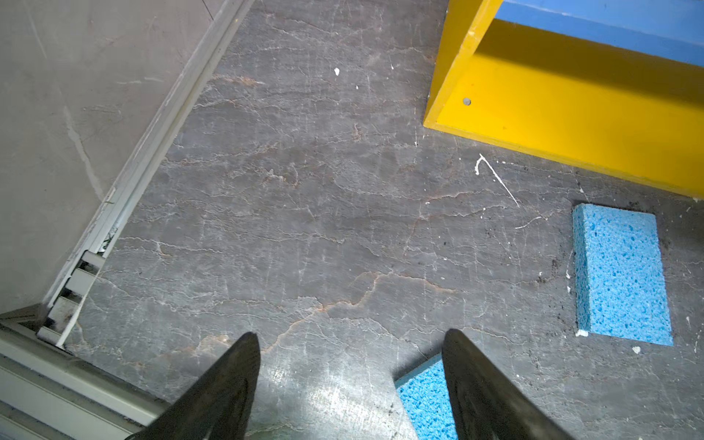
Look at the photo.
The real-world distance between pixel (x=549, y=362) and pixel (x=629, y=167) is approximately 22.1cm.
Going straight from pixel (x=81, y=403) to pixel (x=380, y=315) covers 29.0cm.
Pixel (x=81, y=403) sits 23.0cm from the camera.
